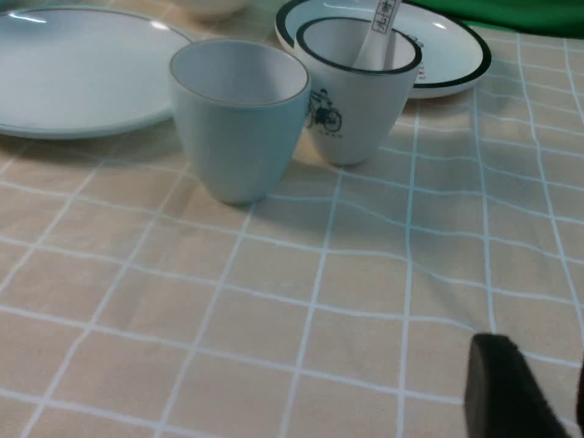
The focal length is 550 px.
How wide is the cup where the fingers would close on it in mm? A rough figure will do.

about 69 millimetres

